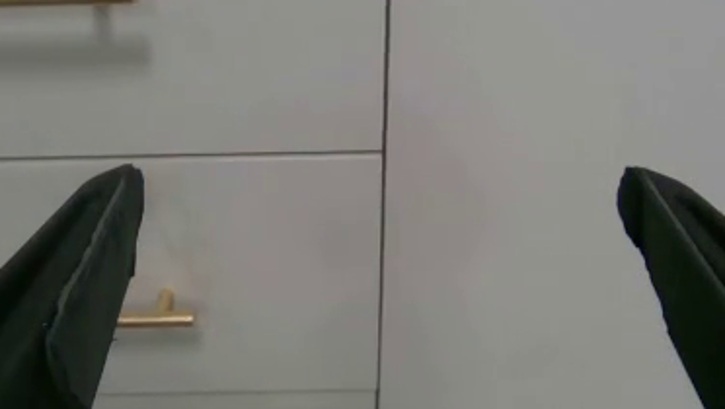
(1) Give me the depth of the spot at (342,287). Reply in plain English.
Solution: Roughly 48.4 cm from the viewpoint.
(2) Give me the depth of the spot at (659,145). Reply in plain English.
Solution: Roughly 42.9 cm from the viewpoint.
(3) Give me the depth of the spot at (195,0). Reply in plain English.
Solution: Roughly 34.5 cm from the viewpoint.
